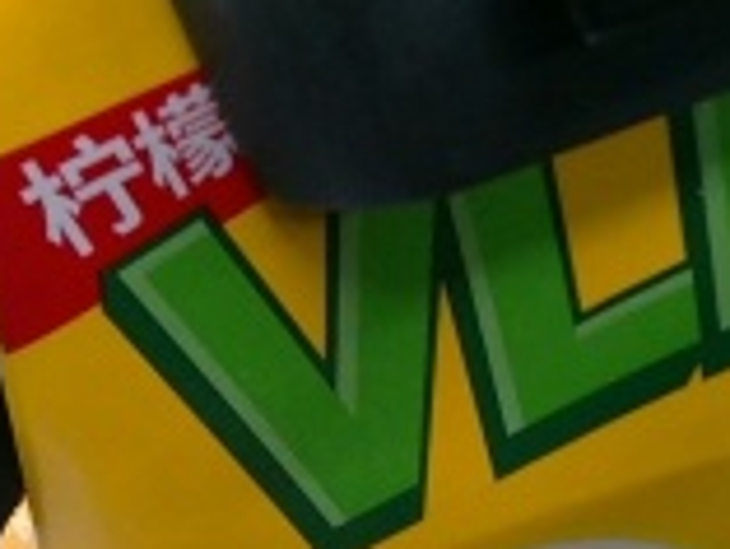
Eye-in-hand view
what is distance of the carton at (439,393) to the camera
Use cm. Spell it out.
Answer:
Seven centimetres.
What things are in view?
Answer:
A yellow printed package and a dark object.
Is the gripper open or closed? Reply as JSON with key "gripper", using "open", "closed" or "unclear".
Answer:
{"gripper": "unclear"}
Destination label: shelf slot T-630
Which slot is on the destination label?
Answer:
The destination label says slot T-630.
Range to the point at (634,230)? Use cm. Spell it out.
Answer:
Seven centimetres.
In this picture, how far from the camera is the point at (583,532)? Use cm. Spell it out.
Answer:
Eight centimetres.
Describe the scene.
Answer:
A close-up shows yellow packaging with large green letters and a red band carrying white Chinese characters. A dark, rounded object covers part of the packaging at the top. The image is slightly blurry.
